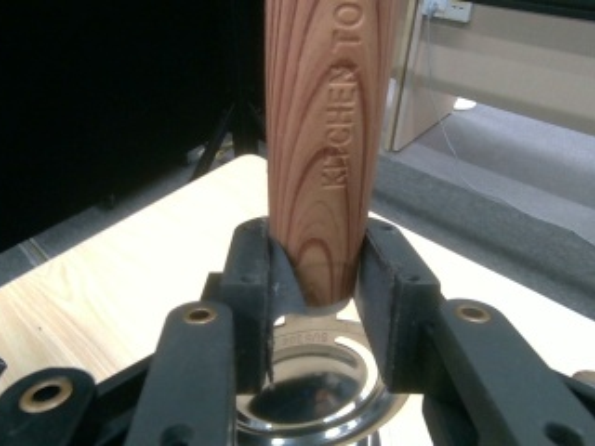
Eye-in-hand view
### Of the two, point column 545, row 175 and the handle located at column 328, row 140, which is closest to the camera? Reply in plain English.
Checking point column 545, row 175 against the handle located at column 328, row 140, the one with less depth is the handle located at column 328, row 140.

### Camera-to-point column 577, row 283 range? Reply in plain English.
In this image, the depth of point column 577, row 283 is roughly 1.335 m.

### Which is nearer to us in this shot, point column 101, row 177 or point column 514, row 166? Reply in plain English.
Between point column 101, row 177 and point column 514, row 166, the one more in the foreground is point column 101, row 177.

### Does point column 39, row 298 lie farther from the camera than point column 52, row 166?
no

### How far apart are the handle located at column 328, row 140 and point column 545, row 175 in real space, point to point? Reply in plain English.
Straight-line distance, the handle located at column 328, row 140 to point column 545, row 175: 1.994 m.

### I want to know how far point column 71, row 71 is from the camera. Reply in plain English.
The image puts point column 71, row 71 at a depth of 0.968 m.

### What is the Euclidean distance between point column 514, row 166 and point column 39, row 298? Reply in plain English.
The 3D distance between point column 514, row 166 and point column 39, row 298 comes to 1.885 m.

### Point column 52, row 166 to point column 71, row 71, how far? Reply in plain English.
The segment joining point column 52, row 166 and point column 71, row 71 has a length of 0.251 m.

